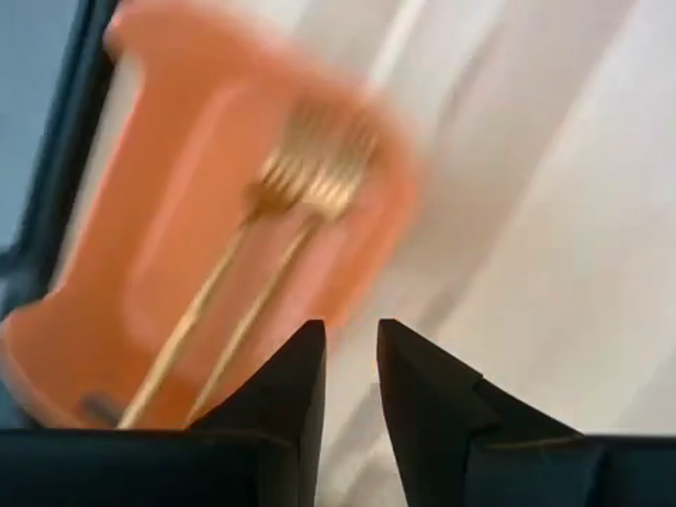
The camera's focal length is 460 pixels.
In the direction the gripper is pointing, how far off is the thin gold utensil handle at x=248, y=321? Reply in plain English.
The forward offset of the thin gold utensil handle at x=248, y=321 from the gripper's fingertips along the gripper's axis is 14.8 centimeters.
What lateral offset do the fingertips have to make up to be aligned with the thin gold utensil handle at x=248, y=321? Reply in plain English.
The left/right displacement of the thin gold utensil handle at x=248, y=321 relative to the tool tip is 4.6 centimeters to the left.
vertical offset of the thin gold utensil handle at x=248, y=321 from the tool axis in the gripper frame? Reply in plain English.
The gripper's vertical error to the thin gold utensil handle at x=248, y=321, expressed in its own frame, is 7.4 centimeters down.
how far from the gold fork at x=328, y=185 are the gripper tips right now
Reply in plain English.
Straight-line range from the fingertips to the gold fork at x=328, y=185: 14.5 centimeters.
